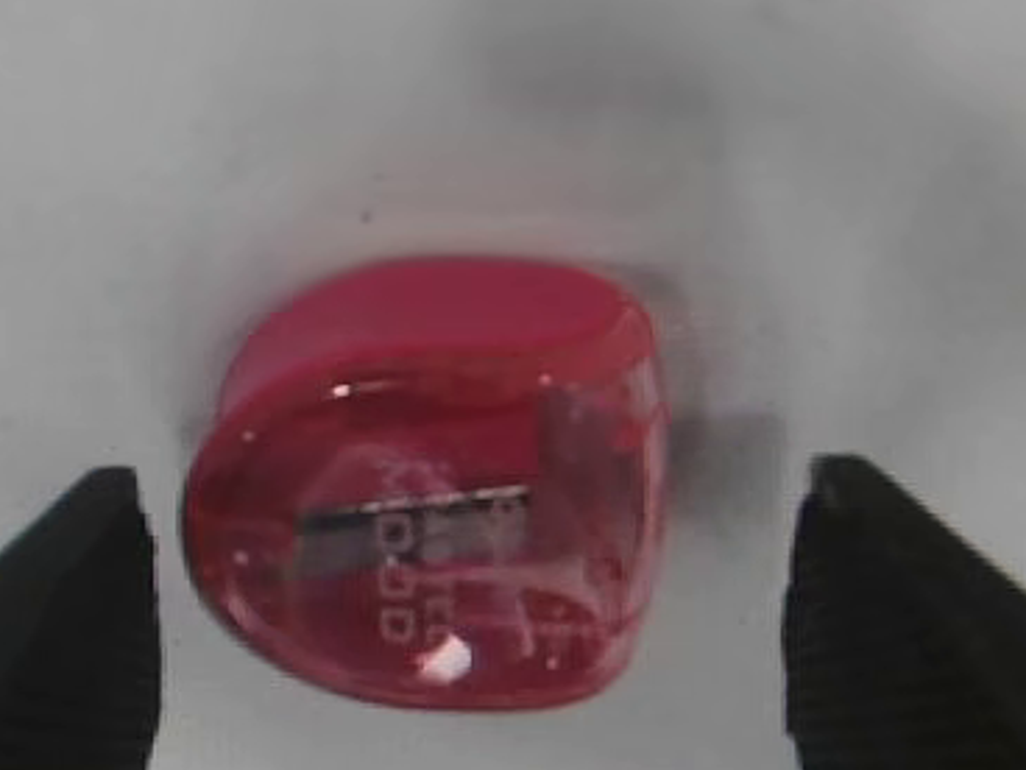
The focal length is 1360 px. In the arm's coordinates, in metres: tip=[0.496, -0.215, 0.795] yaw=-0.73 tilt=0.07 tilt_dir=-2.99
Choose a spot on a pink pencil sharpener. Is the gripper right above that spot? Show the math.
Pink pencil sharpener: at (419, 484)
Spot straight below the gripper: (462, 502)
Error right in the image ≈ -0.004 m
Error up in the image ≈ 0.007 m
Image right, in the arm's axes = (cos(yaw), sin(yaw)) = (cos(-0.73), sin(-0.73)) = (0.745, -0.667)
Image up, in the arm's axes = (-sin(yaw), cos(yaw)) = (0.667, 0.745)
Move = error right × image right + error up × image up = -0.004 × (0.745, -0.667) + 0.007 × (0.667, 0.745) = (0.002, 0.008) m
Target = tip + move = (0.496, -0.215) + (0.002, 0.008) = (0.498, -0.207) m
Distance to move = √(0.002² + 0.008²) = 0.008 m
Lined up (within 0.02 m)? 0.008 < 0.02, so yes
